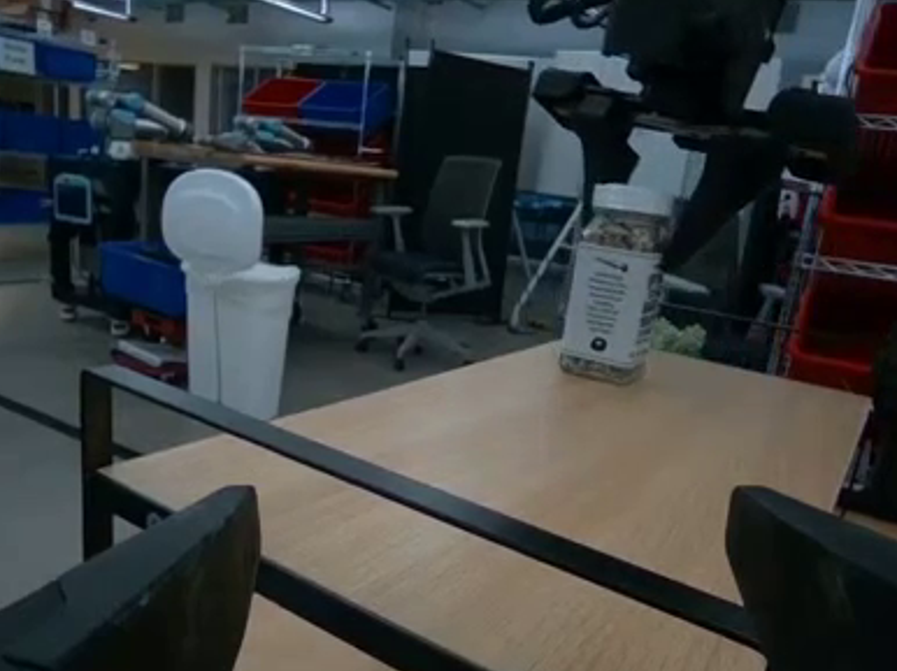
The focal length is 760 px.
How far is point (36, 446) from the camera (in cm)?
241.4
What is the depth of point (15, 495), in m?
2.078
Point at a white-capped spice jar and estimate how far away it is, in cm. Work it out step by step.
Position in the image: (614, 286)
Endpoints: (570, 276), (659, 289)
Span in the image = √((659 - 570)² + (289 - 276)²) = 90 px
Real span ≈ 4.9 cm
Depth = focal length · real span / span in the image = 760 · 4.9 / 90 = 41.4 cm
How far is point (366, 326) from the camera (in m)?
3.552
